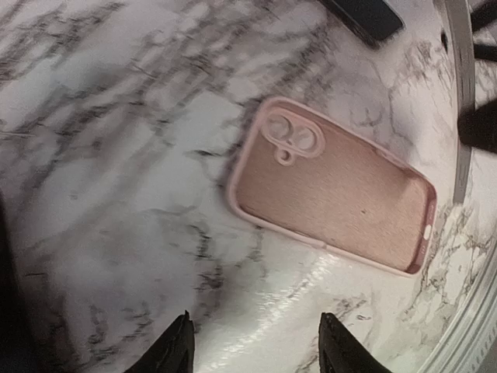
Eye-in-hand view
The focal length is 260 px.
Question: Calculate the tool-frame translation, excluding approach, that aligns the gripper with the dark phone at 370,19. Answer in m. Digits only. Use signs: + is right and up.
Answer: (0.102, 0.151)

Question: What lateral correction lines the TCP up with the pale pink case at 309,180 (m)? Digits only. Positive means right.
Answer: 0.033

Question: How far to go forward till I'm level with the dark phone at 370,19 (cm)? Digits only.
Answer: 16.8

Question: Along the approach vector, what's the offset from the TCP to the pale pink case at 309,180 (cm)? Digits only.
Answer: 8.4

